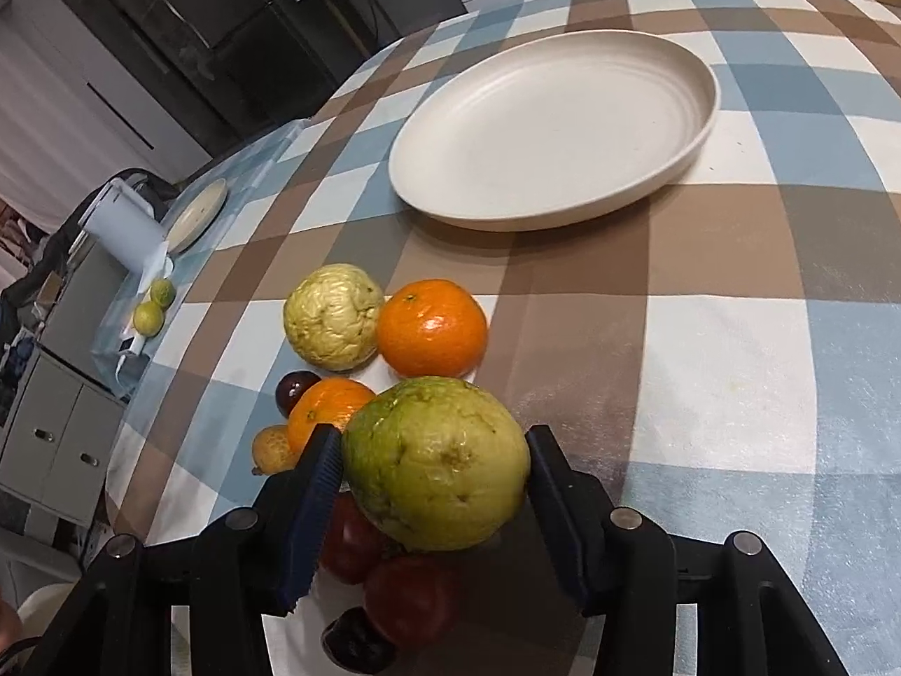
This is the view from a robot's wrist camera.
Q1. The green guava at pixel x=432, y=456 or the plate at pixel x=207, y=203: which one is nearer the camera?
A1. The green guava.

